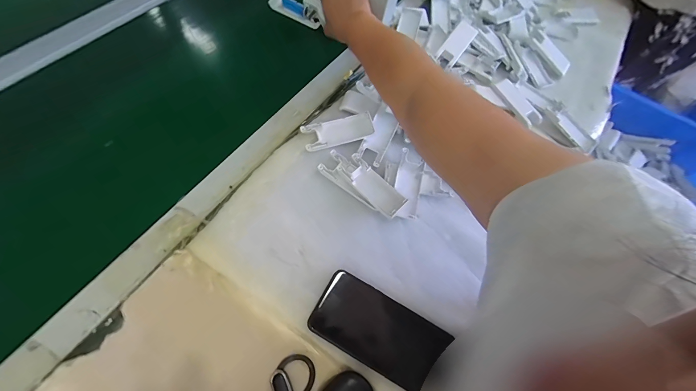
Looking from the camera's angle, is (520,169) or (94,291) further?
(94,291)

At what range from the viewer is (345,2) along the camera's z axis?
43.3 cm

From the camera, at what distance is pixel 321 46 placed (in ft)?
1.731

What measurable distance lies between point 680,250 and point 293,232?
0.337 m

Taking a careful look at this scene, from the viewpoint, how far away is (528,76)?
0.564 m

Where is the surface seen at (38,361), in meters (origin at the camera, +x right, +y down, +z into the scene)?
(-0.311, 0.167, 0.303)

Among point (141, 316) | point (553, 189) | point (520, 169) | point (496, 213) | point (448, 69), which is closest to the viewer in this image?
point (553, 189)

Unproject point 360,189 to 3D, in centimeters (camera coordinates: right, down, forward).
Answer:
(1.8, -0.8, 41.8)

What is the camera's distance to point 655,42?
2.246 ft

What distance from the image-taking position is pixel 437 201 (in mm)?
436

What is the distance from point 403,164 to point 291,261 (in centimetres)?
20.6

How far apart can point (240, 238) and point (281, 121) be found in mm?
189

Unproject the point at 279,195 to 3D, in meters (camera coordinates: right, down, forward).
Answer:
(-0.091, 0.000, 0.401)

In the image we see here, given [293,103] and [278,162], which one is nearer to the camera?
[278,162]

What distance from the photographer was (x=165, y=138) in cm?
55.3

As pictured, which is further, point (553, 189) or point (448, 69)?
point (448, 69)

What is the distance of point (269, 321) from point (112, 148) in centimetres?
42.1

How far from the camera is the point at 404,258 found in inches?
15.76

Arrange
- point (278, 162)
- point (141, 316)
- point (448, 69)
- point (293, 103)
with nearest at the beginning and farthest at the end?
1. point (141, 316)
2. point (278, 162)
3. point (293, 103)
4. point (448, 69)

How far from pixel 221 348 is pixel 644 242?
1.230ft

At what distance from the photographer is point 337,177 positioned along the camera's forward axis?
0.424m

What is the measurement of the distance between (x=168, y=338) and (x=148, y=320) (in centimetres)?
3.0

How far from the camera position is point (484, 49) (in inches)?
21.72
